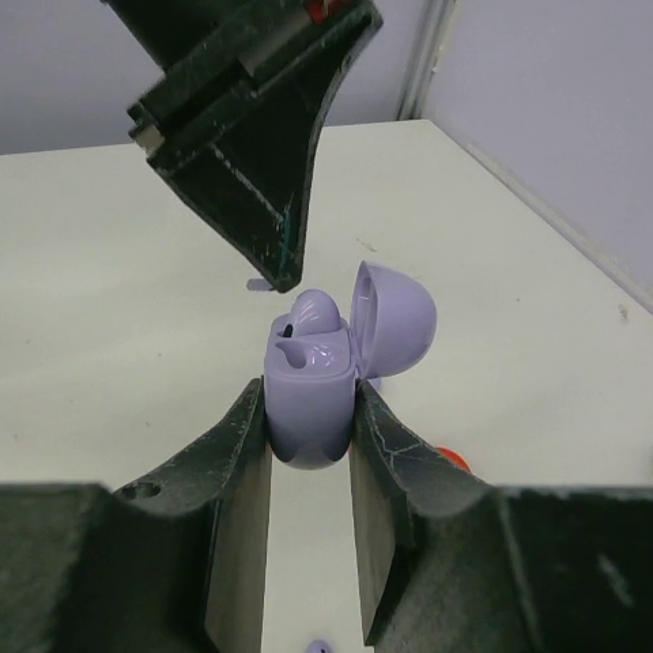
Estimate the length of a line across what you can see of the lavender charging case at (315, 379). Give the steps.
Physical size: about 4.7 cm
Edge pixels: (269, 437), (401, 274)
Size in pixels = sqrt((401 - 269)^2 + (437 - 274)^2) = 210 px
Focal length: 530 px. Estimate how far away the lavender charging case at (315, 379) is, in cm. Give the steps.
Distance from the camera = focal length * physical size / size in pixels = 530 * 4.7 / 210 = 11.9 cm
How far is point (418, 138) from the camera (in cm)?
80.0
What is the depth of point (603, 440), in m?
0.464
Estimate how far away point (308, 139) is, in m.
0.208
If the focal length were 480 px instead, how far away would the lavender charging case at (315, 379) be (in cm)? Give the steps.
Distance from the camera = focal length * physical size / size in pixels = 480 * 4.7 / 210 = 10.7 cm
